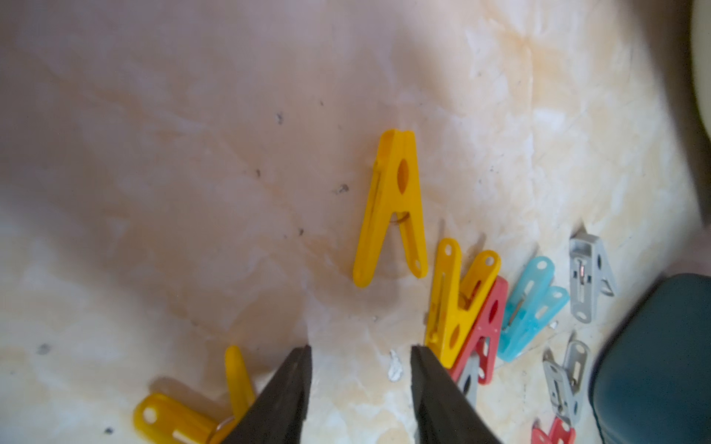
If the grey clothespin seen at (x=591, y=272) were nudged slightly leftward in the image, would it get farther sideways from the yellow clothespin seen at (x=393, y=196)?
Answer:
No.
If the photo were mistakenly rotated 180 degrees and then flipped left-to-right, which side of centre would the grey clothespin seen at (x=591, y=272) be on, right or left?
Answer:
Right.
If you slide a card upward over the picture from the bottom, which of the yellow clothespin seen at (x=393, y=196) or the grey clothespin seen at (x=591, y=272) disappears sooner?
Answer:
The grey clothespin.
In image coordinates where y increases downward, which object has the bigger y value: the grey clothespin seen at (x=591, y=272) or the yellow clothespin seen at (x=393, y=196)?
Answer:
The grey clothespin.
